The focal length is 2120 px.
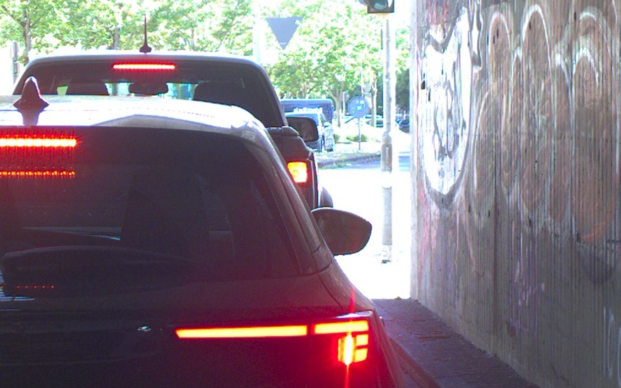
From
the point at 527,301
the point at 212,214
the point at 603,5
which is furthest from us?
the point at 527,301

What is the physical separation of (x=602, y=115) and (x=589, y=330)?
105cm

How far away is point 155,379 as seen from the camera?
4.27 m

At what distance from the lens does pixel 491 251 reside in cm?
1281

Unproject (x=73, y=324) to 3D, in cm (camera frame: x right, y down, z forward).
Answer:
(-48, 27, 432)

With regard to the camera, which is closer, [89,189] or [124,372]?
[124,372]

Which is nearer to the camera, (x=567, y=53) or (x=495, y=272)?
(x=567, y=53)

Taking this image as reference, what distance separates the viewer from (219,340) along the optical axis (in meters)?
4.37

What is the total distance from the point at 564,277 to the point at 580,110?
867mm

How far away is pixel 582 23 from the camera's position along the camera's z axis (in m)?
9.93

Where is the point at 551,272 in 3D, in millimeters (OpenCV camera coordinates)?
(1223, 394, 10825)

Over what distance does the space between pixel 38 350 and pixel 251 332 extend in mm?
446

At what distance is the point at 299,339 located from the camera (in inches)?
174

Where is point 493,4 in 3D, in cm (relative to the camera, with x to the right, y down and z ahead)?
(110, -113, 1274)

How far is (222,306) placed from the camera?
14.5ft

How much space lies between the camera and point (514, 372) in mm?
11612

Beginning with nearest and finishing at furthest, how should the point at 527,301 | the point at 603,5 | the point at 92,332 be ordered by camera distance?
the point at 92,332 → the point at 603,5 → the point at 527,301

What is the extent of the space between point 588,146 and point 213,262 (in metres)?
5.40

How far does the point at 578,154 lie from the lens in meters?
10.1

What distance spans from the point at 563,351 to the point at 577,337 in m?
0.34

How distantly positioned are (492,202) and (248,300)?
8377 mm

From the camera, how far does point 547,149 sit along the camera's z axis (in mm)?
10927

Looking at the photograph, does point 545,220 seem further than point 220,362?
Yes
